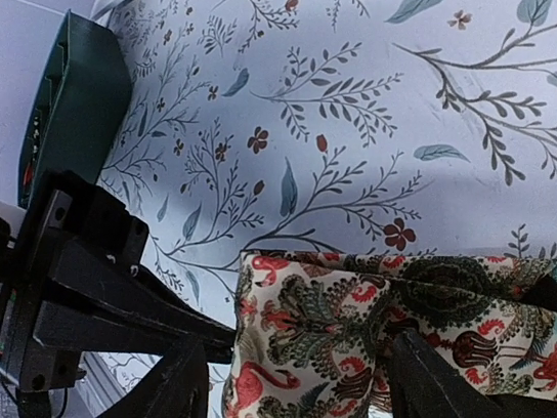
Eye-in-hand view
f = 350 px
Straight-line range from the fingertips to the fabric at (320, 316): 12 mm.
